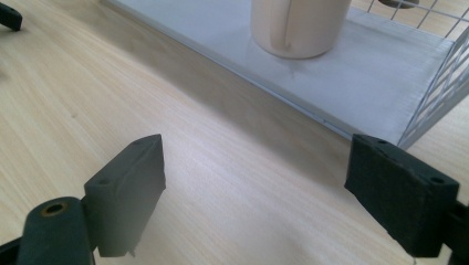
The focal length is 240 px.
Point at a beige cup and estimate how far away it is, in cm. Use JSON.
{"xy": [299, 24], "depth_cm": 18.4}
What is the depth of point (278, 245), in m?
0.147
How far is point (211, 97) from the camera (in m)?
0.217
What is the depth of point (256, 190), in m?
0.166
